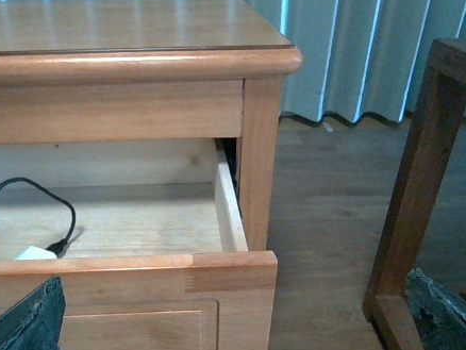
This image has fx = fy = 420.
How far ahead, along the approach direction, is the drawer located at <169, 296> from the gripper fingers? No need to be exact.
0.14 m

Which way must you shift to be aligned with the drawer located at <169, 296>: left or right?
Left

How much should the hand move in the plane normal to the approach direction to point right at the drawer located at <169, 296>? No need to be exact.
0.03 m left, then 0.13 m down

